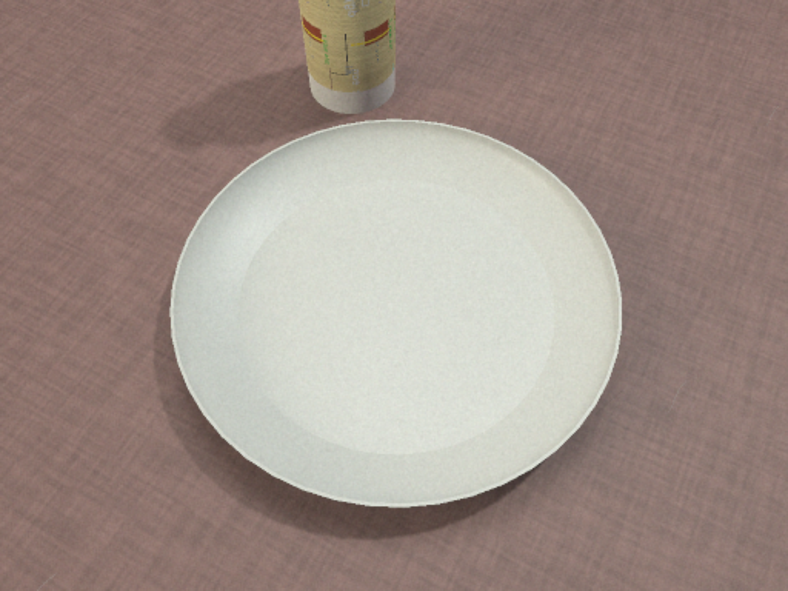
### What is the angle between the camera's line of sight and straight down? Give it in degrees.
31

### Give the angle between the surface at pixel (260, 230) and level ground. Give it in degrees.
23

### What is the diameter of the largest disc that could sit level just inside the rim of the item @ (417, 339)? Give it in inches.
7

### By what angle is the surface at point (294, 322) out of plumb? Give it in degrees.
90

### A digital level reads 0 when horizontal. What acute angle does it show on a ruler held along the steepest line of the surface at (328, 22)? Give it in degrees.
90

